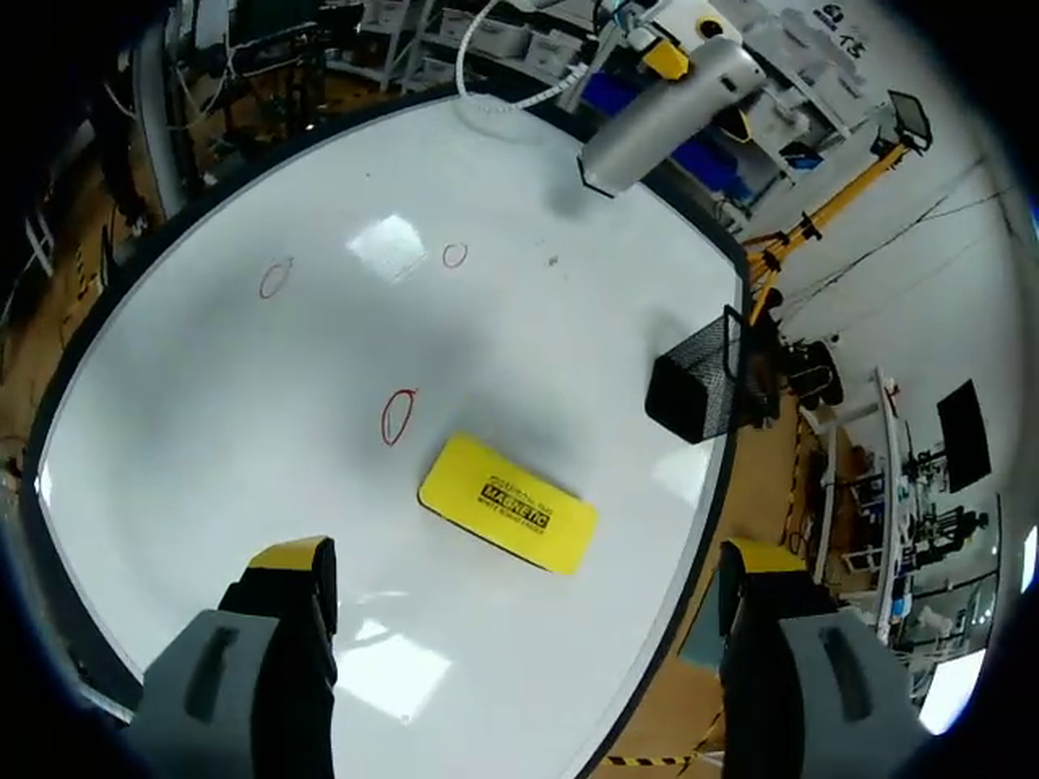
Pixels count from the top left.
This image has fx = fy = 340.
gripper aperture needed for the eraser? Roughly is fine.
0.05 m
